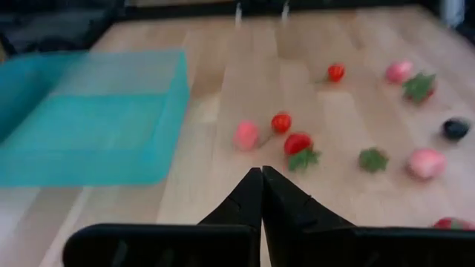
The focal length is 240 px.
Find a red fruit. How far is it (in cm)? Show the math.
Location: (280, 123)
Edge pixels: (271, 123), (291, 123)
Size in pixels = 291 - 271 = 20 px
Physical size ~ 2.4 cm
Distance = focal length * physical size / size in pixels = 240 * 2.4 / 20 = 28.8 cm
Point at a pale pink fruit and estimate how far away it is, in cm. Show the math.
Location: (427, 162)
Edge pixels: (427, 148), (427, 179)
Size in pixels = 179 - 148 = 31 px
Physical size ~ 3.0 cm
Distance = focal length * physical size / size in pixels = 240 * 3.0 / 31 = 23.2 cm
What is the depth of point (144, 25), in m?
0.567
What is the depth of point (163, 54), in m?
0.322
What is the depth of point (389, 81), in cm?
35.7
